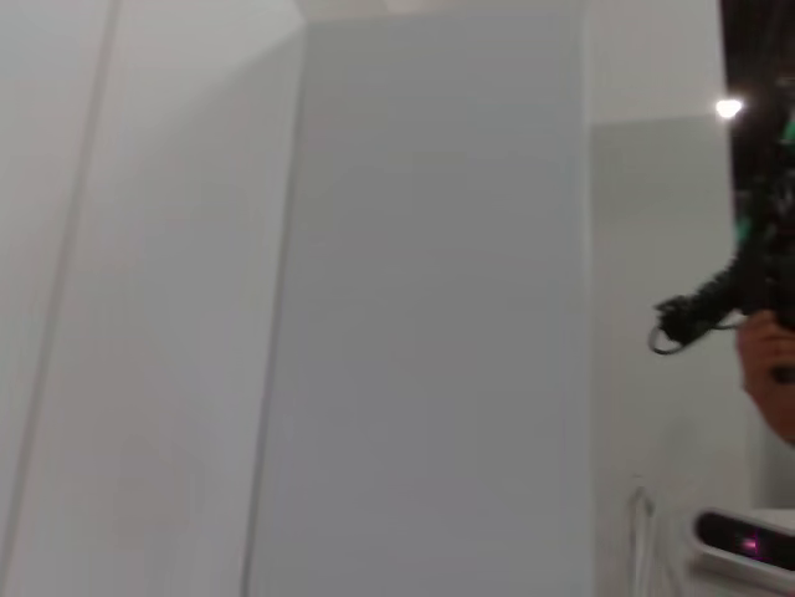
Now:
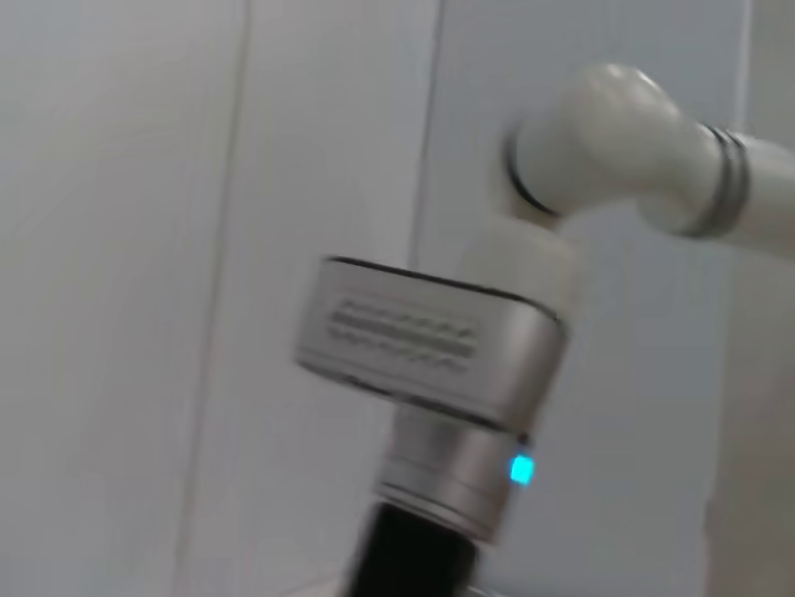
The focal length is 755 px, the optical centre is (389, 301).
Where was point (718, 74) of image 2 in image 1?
[555, 244]
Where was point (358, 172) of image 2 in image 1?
[192, 351]
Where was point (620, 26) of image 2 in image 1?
[458, 199]
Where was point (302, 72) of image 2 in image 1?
[126, 246]
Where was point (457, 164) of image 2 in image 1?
[302, 335]
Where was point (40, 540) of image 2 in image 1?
out of view
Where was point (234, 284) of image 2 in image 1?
[33, 508]
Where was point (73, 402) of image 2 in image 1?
out of view
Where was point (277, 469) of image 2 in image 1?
out of view
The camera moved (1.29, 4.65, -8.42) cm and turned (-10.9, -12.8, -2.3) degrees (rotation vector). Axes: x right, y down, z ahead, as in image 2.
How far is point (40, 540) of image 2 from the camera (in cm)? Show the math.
Same point in image 1: out of view, so can't triangulate
Depth by eye ≈ 54.3 cm
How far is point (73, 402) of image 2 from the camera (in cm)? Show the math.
Same point in image 1: out of view, so can't triangulate
Depth by eye ≈ 55.6 cm
